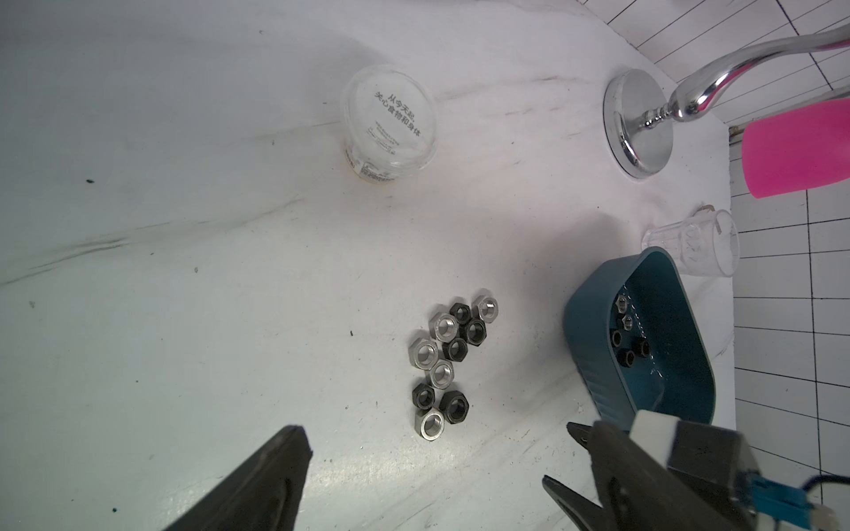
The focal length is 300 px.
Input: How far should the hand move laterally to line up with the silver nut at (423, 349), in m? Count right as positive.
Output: -0.014
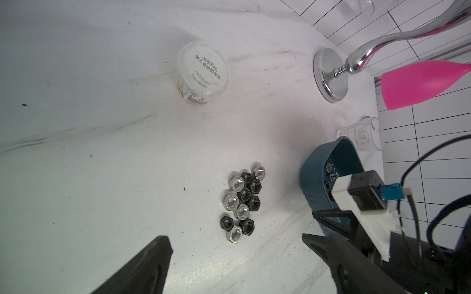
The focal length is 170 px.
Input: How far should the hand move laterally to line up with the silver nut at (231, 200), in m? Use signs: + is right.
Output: -0.020
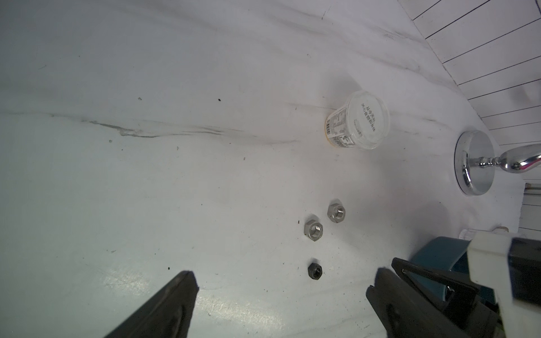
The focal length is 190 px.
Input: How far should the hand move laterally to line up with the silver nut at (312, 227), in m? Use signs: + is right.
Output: 0.047
